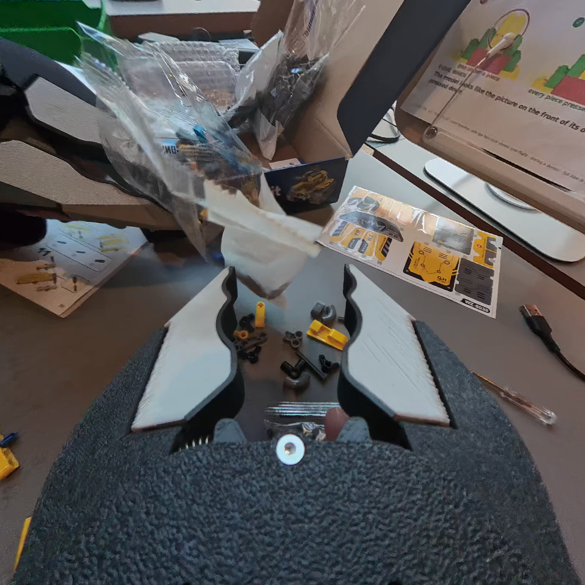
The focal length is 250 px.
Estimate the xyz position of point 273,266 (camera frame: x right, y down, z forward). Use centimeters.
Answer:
(-0.9, -1.2, 11.5)

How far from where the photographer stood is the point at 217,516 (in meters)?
0.043

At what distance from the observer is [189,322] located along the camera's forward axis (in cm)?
9.1

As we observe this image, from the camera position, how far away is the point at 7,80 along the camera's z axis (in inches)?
5.26

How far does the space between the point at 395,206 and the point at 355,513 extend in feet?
1.118

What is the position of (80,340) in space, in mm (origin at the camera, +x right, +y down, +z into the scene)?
(-175, 39, 202)

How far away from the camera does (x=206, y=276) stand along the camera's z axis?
24.4 cm

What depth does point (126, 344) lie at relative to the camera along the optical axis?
20.2cm

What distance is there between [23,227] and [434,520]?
32.3cm

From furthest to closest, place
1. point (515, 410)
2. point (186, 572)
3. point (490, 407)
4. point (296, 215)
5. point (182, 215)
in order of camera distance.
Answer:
point (296, 215) > point (515, 410) > point (182, 215) > point (490, 407) > point (186, 572)

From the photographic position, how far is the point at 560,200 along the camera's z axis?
0.219 m

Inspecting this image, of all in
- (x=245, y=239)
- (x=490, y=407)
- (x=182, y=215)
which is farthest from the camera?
(x=182, y=215)

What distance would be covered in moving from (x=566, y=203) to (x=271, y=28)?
471 millimetres

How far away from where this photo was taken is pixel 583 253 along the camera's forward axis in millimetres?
283

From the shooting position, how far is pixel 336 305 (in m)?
0.233

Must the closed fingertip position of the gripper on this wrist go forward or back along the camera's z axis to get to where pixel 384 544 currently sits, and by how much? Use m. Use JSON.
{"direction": "back", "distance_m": 0.113}

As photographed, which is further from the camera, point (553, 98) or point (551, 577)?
point (553, 98)

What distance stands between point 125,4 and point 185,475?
95.2cm

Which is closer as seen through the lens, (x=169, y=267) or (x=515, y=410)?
(x=515, y=410)

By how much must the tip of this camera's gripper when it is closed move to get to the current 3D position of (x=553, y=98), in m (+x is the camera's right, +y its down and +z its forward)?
(0.237, -0.162, 0.070)

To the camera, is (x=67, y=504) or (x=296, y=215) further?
(x=296, y=215)

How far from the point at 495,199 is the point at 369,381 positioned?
39.8cm

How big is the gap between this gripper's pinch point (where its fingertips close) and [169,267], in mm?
157

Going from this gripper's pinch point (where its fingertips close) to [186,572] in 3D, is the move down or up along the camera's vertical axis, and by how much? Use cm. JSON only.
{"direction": "down", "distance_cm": 5.6}

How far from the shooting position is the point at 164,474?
0.156 feet

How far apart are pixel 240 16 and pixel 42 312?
790 millimetres

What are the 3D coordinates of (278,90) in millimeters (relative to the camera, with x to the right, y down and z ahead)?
(-19, -270, 327)
